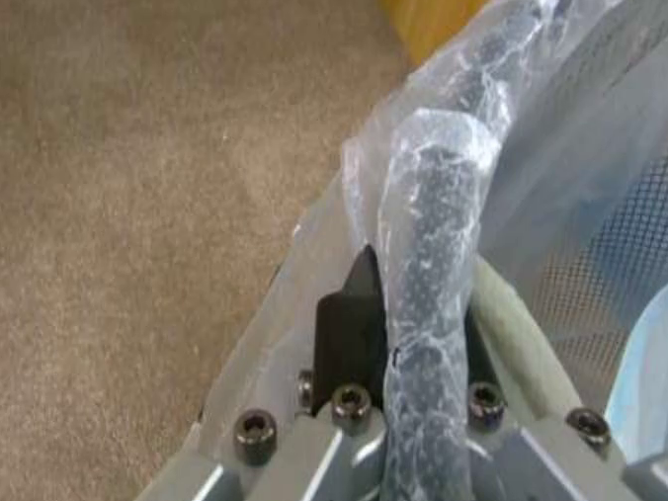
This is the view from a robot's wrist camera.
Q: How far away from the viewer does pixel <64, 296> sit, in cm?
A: roughly 43.5 cm
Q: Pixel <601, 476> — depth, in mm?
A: roughly 74 mm
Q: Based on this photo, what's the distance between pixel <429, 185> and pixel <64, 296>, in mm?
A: roughly 426 mm
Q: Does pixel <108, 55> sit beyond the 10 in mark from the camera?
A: yes
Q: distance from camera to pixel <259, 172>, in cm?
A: roughly 55.3 cm
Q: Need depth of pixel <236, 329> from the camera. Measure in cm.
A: roughly 46.4 cm
